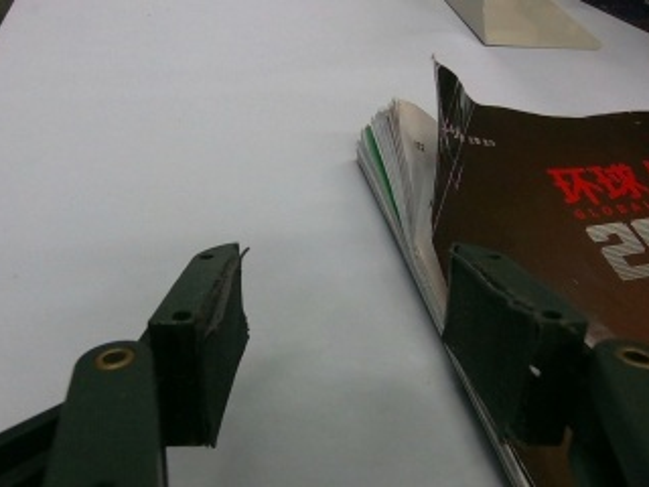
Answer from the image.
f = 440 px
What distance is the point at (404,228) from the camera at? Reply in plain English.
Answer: Measured from the camera, the point at (404,228) is 5.6 inches away.
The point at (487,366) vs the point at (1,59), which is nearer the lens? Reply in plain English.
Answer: Comparing how far the point at (487,366) and the point at (1,59) are from the camera, the nearer is the point at (487,366).
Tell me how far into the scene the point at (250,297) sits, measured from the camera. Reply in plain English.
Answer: The camera is separated from the point at (250,297) by 5.2 inches.
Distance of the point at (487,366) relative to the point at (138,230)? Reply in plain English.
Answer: A straight line from the point at (138,230) to the point at (487,366) would be 4.5 inches long.
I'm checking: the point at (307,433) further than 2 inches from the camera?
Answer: Yes
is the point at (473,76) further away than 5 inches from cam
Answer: Yes
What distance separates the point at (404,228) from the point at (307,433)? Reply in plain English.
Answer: The estimated distance from the point at (307,433) to the point at (404,228) is 2.7 inches.
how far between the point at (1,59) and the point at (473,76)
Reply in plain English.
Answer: Straight-line distance, the point at (1,59) to the point at (473,76): 9.3 inches.
